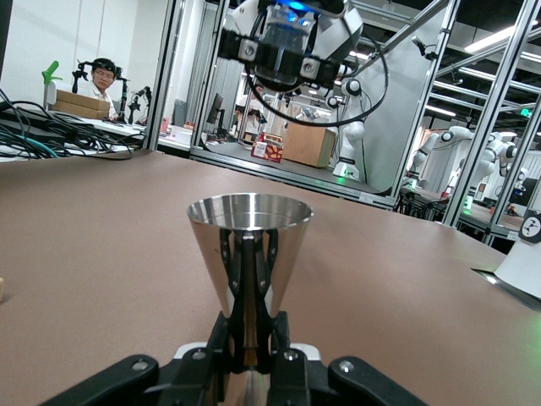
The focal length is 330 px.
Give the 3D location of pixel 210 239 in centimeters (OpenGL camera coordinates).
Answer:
(-2.1, -1.1, -10.8)

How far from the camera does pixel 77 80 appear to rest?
7.546 ft

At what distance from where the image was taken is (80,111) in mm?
2189

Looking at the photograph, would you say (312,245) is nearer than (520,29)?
Yes

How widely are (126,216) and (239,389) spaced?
1.184ft

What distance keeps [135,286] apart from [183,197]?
0.384 m

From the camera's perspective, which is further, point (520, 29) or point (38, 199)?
point (520, 29)

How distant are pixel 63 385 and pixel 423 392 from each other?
0.250m

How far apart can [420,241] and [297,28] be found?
68.3cm

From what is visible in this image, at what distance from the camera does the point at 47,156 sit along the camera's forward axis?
0.727 metres

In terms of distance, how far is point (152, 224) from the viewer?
0.466 metres

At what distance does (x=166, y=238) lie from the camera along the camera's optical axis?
0.430 metres

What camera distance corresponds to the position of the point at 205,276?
35.5 cm

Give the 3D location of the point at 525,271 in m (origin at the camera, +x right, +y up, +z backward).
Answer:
(0.449, -0.115, -0.578)

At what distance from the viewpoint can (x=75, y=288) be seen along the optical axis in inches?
10.71

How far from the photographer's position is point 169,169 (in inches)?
37.24

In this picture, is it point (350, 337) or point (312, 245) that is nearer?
point (350, 337)

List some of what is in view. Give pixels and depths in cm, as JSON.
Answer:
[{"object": "cone-shaped jigger cup", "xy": [249, 240], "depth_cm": 10.3}]
